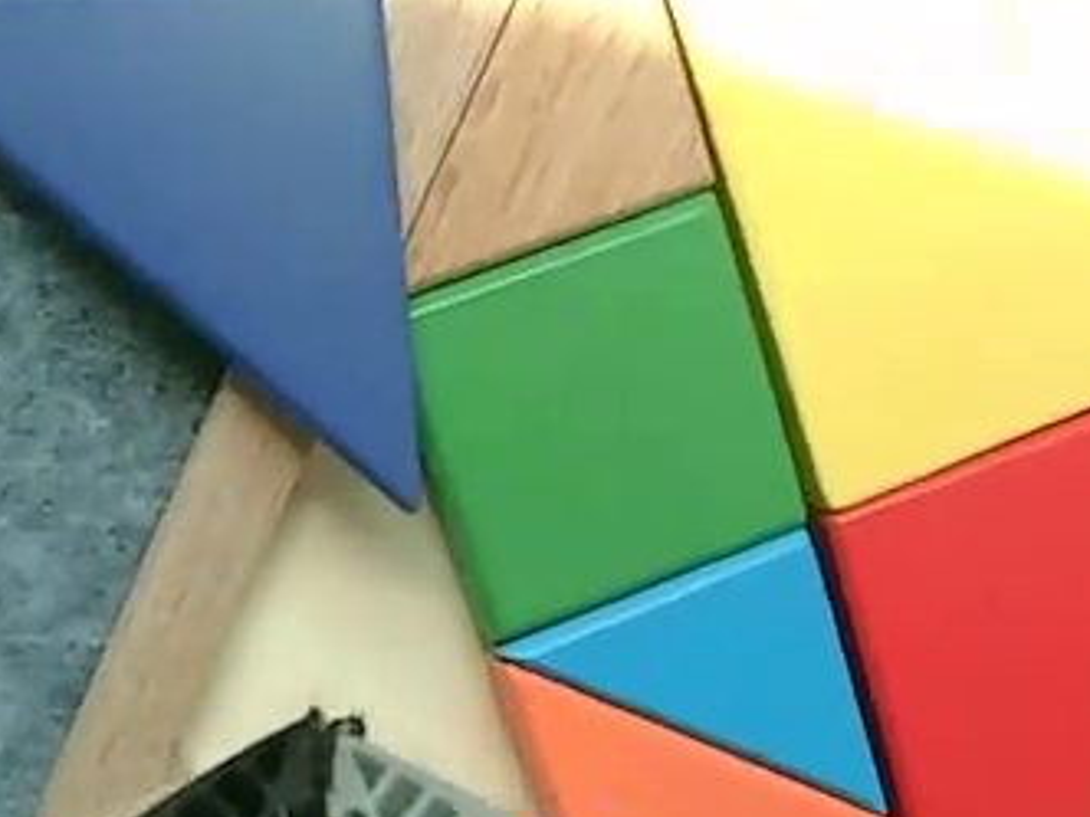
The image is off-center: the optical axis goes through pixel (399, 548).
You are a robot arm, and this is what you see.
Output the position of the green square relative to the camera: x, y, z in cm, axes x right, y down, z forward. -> [2.0, -1.3, 14.6]
